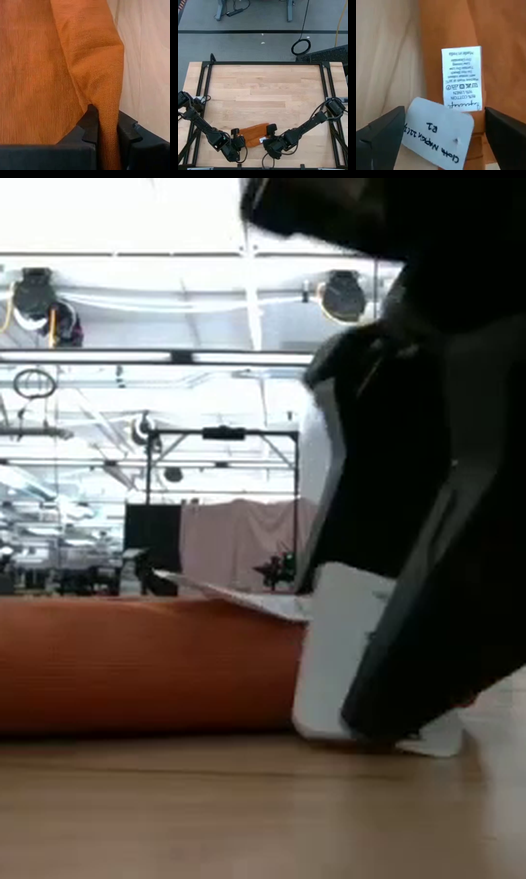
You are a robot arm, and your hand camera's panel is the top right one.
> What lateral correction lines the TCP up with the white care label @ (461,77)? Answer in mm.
10 mm to the right, more or less.
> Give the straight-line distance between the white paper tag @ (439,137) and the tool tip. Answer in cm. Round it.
The gap is 2 cm.
